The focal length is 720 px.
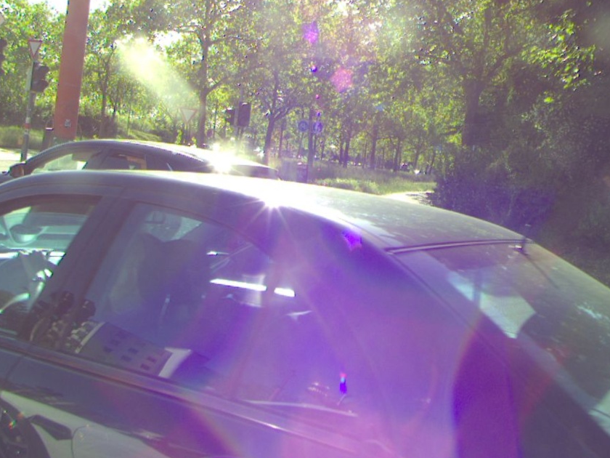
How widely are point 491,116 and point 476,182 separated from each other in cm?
1667

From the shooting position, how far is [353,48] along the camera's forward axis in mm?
29050

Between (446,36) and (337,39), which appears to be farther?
(446,36)

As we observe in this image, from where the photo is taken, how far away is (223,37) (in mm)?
36861

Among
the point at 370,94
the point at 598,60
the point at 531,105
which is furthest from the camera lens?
the point at 370,94

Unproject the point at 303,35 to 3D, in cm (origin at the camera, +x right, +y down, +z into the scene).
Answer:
(-7, -917, 3472)

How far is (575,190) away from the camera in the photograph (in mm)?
15474

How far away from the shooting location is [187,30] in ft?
127

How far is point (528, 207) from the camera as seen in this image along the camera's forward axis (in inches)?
608

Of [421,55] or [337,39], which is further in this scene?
[421,55]

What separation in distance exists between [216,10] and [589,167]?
24.9m

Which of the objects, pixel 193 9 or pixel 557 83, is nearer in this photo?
pixel 557 83

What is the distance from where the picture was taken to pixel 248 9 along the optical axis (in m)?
32.9

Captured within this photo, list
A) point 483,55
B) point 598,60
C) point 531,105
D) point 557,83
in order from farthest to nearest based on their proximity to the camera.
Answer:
1. point 483,55
2. point 531,105
3. point 557,83
4. point 598,60

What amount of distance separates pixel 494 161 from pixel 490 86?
17.2 m

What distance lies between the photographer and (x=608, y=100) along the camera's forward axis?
12.7 m

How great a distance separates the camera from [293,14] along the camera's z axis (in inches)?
1387

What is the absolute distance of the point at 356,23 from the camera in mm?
29101

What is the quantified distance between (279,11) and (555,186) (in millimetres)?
20780

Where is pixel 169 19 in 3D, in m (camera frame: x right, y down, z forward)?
(-6.33, -9.46, 33.10)

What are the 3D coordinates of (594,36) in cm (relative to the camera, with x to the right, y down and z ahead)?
(491, -313, 1183)

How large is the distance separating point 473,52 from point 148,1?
52.0ft

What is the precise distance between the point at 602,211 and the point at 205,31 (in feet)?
73.8
